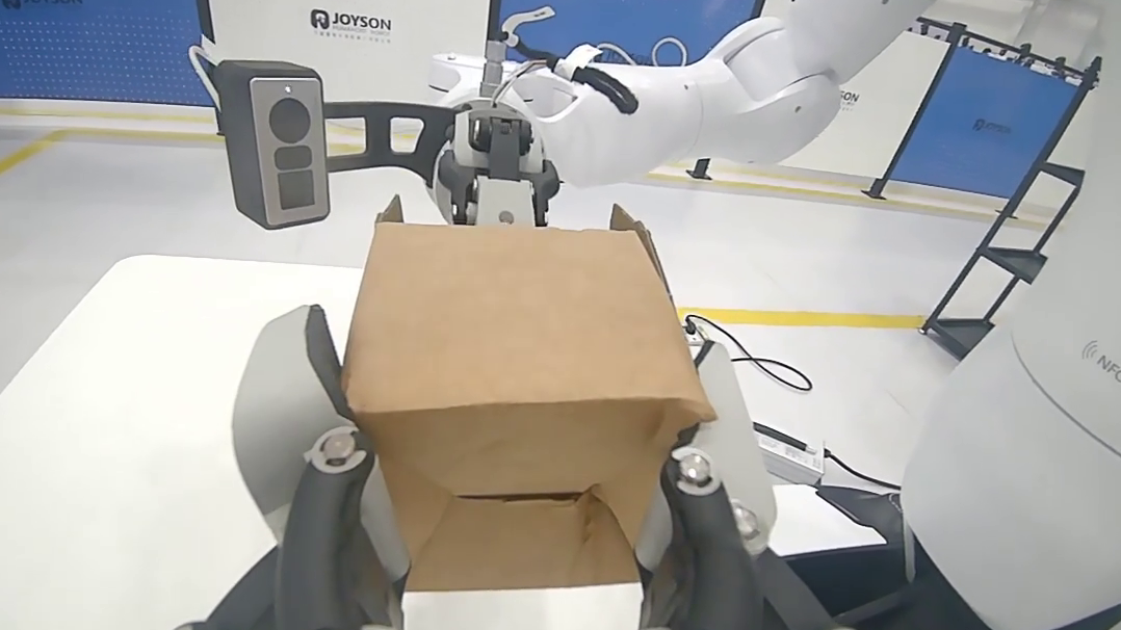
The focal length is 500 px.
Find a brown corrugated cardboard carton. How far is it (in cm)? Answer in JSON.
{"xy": [523, 385], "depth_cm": 9.9}
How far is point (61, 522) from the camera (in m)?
0.32
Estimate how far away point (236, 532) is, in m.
0.34
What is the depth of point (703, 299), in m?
1.98
